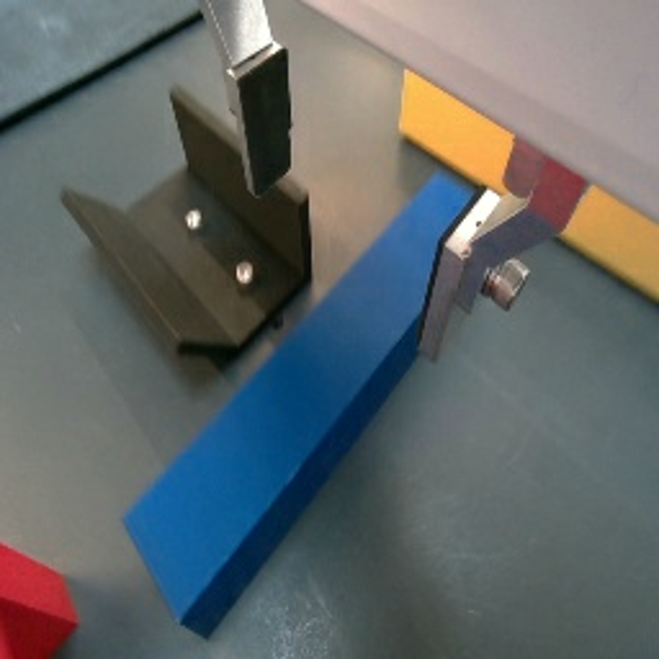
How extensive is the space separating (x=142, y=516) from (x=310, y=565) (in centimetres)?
7.0

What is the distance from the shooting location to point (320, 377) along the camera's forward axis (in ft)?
0.557

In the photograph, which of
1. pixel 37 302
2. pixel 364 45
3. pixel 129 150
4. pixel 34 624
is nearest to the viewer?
pixel 34 624

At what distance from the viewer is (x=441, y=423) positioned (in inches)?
7.79

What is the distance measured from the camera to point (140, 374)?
0.706 ft

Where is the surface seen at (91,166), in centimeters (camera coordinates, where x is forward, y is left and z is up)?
(29.9, 17.3, 9.2)

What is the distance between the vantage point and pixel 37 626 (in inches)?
5.72

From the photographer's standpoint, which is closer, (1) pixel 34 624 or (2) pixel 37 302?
(1) pixel 34 624

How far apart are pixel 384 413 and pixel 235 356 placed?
83 mm

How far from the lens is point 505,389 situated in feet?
0.673

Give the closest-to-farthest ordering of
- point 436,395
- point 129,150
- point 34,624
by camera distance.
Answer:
point 34,624
point 436,395
point 129,150

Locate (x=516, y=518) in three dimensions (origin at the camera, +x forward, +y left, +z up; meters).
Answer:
(0.177, -0.086, -0.063)

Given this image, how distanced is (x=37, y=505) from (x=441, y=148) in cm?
28.4

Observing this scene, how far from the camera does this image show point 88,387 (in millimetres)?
213

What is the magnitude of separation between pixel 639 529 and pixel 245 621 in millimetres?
171

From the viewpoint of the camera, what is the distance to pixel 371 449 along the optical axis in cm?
19.3

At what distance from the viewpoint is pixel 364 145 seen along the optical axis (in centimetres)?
29.8

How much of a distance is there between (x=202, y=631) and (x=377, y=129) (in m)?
0.268

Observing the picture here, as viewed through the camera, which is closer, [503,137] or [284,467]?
[284,467]

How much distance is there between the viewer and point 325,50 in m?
0.364

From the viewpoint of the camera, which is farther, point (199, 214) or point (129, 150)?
point (129, 150)

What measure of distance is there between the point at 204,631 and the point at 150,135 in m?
0.273

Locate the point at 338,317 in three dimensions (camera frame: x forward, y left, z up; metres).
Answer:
(0.183, -0.007, 0.004)
